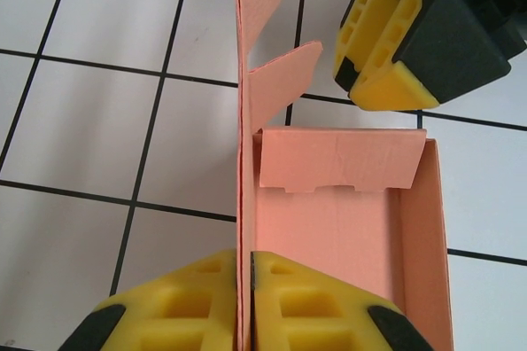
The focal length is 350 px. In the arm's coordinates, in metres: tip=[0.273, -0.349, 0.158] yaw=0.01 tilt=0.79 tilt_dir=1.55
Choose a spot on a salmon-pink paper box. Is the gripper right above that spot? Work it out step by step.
Salmon-pink paper box: pixel (344, 202)
Going straight down, the gripper lands at: (237, 262)
Error right in the picture: about 0.073 m
Error up in the picture: about 0.039 m
Picture right, in the arm's axes = (cos(yaw), sin(yaw)) = (cos(0.01), sin(0.01)) = (1.000, 0.010)
Picture up, in the arm's axes = (-sin(yaw), cos(yaw)) = (-0.010, 1.000)
Move = error right * picture right + error up * picture up = 0.073 * (1.000, 0.010) + 0.039 * (-0.010, 1.000) = (0.073, 0.040) m
Target = tip + move = (0.273, -0.349) + (0.073, 0.040) = (0.346, -0.309) m
Length of the move = sqrt(0.073^2 + 0.040^2) = 0.083 m
Lined up (within 0.02 m)? 0.083 >= 0.02, so no
